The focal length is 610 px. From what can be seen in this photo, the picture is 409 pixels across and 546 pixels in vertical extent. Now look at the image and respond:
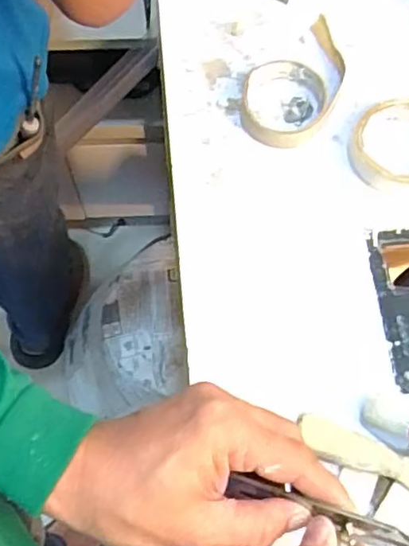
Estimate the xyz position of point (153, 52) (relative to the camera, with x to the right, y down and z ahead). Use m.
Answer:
(-0.069, -0.298, 0.819)

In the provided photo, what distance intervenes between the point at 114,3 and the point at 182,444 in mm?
311

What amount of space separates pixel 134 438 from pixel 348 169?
345mm

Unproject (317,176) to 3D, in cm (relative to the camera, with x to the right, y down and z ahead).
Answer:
(10.2, -8.7, 55.0)

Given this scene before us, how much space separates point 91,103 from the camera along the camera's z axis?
0.87 metres

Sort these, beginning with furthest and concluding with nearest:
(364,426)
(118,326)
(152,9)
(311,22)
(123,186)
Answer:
(123,186)
(118,326)
(152,9)
(311,22)
(364,426)

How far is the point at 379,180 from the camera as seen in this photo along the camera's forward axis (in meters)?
0.55

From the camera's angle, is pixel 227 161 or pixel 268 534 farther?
pixel 227 161

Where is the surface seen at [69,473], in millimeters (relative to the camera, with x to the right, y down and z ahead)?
(-65, 97, 300)

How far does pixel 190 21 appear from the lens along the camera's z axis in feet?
2.02

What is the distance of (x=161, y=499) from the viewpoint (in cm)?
29.4

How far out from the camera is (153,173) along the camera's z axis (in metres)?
1.16

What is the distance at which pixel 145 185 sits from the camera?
1.20 metres

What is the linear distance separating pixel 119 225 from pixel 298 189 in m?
0.85

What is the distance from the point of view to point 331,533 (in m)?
0.31

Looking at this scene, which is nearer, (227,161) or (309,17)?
(227,161)

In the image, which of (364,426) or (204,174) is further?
(204,174)

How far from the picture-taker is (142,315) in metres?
0.93

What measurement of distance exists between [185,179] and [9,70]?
181 mm

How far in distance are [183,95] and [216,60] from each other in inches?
2.16

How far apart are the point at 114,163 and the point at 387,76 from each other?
63.9 cm

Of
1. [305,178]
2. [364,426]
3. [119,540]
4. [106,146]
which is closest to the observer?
[119,540]

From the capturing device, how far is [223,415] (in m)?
0.30
